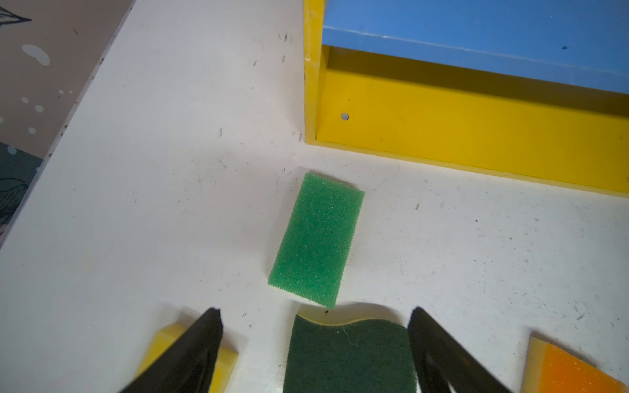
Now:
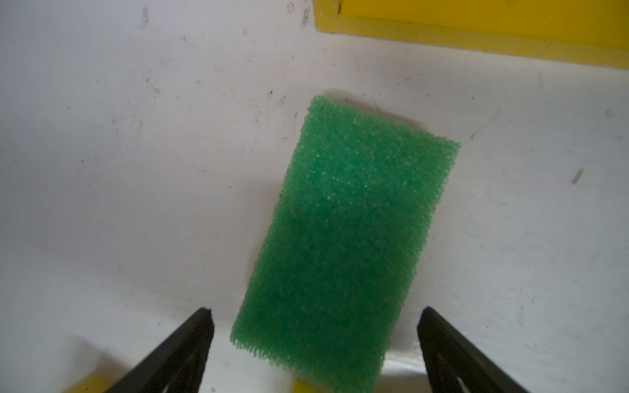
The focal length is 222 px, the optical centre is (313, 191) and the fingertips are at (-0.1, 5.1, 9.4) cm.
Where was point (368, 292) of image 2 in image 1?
[331, 255]
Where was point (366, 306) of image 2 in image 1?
[331, 261]
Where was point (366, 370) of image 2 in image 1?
[332, 291]
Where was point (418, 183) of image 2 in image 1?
[350, 207]
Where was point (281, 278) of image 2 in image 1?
[293, 250]
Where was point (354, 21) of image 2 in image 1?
[321, 142]
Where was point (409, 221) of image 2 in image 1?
[347, 223]
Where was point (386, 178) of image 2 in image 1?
[337, 205]
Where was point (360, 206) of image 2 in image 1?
[327, 217]
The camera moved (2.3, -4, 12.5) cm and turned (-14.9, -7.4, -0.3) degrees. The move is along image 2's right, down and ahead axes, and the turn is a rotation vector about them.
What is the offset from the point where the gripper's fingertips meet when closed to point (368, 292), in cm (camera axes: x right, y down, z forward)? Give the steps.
Match in image 1: (331, 255)
Lens distortion: small
Corrected for the turn = (331, 255) rotated by (14.9, 7.4, 0.3) degrees = (359, 196)
Shift in y = 196 - 292 = -96 px
Pixels from centre = 196 - 191 = 5 px
Depth = (focal length * move down - pixels from centre * move ahead) / shift = (222 * (-4) - 5 * 12.5) / (-96) = (-888 - 62.5) / (-96) = -950.5 / (-96) = 9.9 cm
Right of the camera: about 2.5 cm
Down from the camera: about 4.2 cm
Offset = (right, down, depth) - fingertips = (2.5, 4.2, 9.9) - (-0.1, 5.1, 9.4) = (2.6, -0.9, 0.5) cm
Would the fingertips close on that exact spot? maybe
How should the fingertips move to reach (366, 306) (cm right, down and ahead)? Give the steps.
Match in image 1: (331, 261)
Lens distortion: small
Corrected for the turn = (331, 261) rotated by (14.9, 7.4, 0.3) degrees = (359, 202)
Shift in y = 202 - 306 = -104 px
Pixels from centre = 202 - 191 = 11 px
Depth = (focal length * move down - pixels from centre * move ahead) / shift = (222 * (-4) - 11 * 12.5) / (-104) = (-888 - 137.5) / (-104) = -1025.5 / (-104) = 9.9 cm
Right of the camera: about 2.4 cm
Down from the camera: about 4.8 cm
Offset = (right, down, depth) - fingertips = (2.4, 4.8, 9.9) - (-0.1, 5.1, 9.4) = (2.5, -0.3, 0.5) cm
Would the fingertips close on that exact spot? maybe
